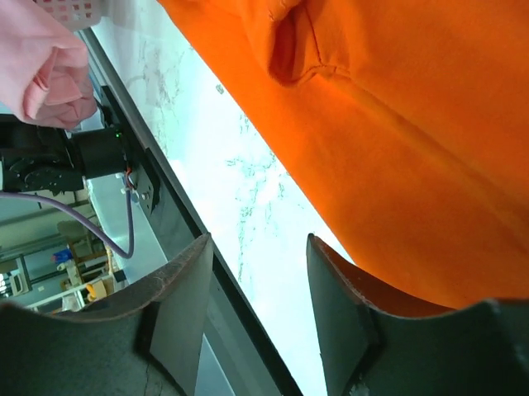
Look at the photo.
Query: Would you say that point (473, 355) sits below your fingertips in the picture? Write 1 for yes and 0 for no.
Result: 1
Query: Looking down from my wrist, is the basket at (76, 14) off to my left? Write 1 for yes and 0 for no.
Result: 1
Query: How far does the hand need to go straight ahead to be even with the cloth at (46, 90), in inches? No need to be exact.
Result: 7in
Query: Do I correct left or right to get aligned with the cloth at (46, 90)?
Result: left
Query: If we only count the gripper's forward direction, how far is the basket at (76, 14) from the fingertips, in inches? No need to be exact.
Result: 12in
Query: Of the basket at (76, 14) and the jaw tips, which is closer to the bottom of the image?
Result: the jaw tips
